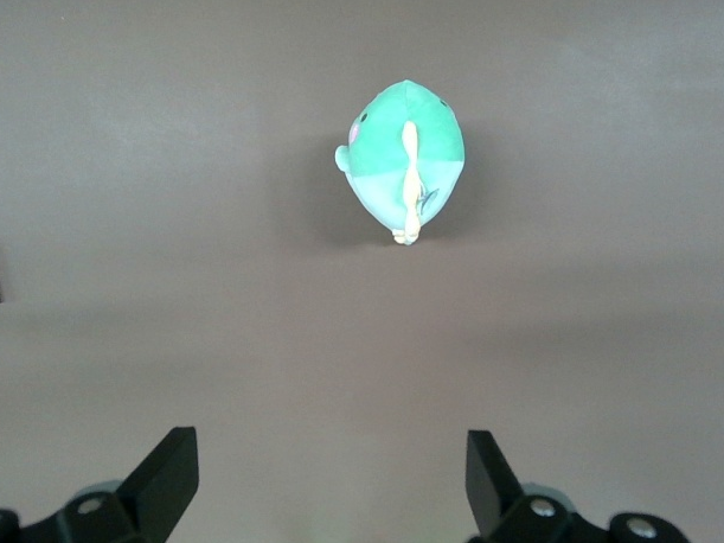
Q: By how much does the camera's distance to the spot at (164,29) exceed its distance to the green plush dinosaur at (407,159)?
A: 16.1 cm more distance.
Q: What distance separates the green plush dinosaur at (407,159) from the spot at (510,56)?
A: My estimate is 25.7 cm.
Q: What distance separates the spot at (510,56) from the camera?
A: About 52.4 cm.
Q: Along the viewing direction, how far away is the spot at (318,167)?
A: It's 55.6 cm away.
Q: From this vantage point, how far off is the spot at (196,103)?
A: 54.8 cm from the camera.
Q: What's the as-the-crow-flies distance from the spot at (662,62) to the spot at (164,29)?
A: I get 57.7 cm.
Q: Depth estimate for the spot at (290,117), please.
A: Its depth is about 54.7 cm.
